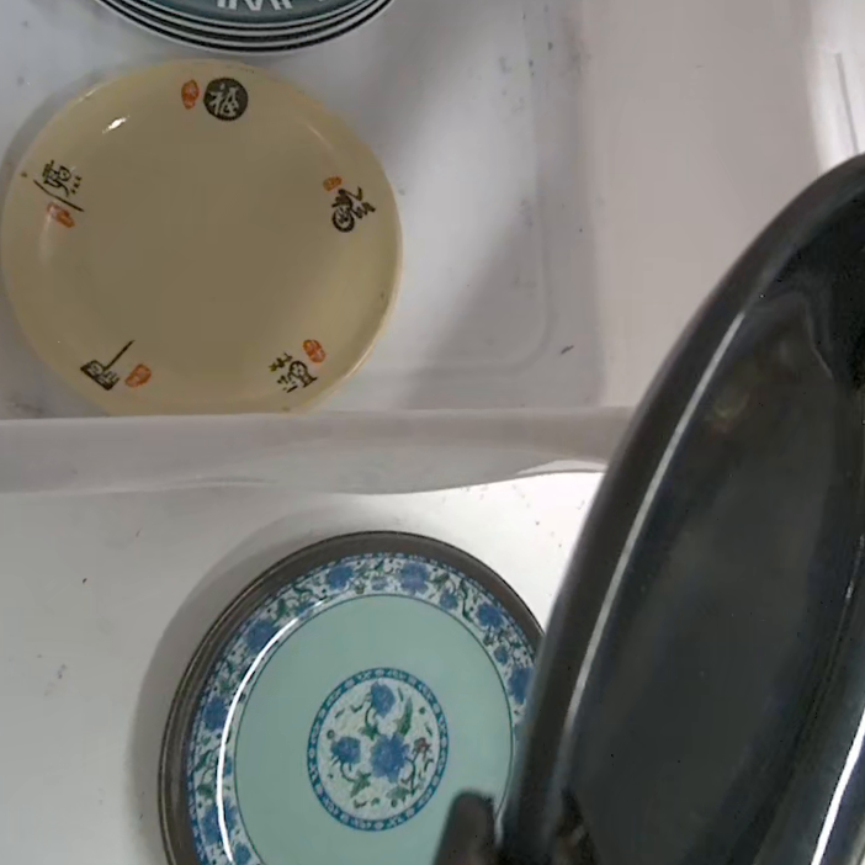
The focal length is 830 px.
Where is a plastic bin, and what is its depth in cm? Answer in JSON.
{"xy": [594, 85], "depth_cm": 41.8}
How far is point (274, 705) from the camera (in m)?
0.32
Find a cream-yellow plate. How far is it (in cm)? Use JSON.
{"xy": [200, 224], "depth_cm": 34.9}
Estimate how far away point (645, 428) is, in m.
0.09
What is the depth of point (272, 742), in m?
0.31
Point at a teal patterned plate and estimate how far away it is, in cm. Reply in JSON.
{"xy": [348, 706], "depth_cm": 32.4}
